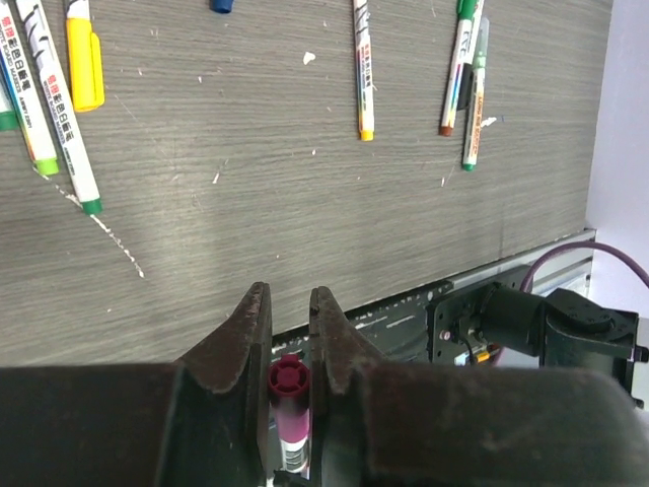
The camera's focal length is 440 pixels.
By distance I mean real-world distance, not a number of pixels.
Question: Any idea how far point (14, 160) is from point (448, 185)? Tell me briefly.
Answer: Approximately 34.8 centimetres.

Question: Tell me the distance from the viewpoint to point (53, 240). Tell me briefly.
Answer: Close to 21.1 centimetres.

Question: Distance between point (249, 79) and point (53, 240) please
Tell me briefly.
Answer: About 14.7 centimetres apart.

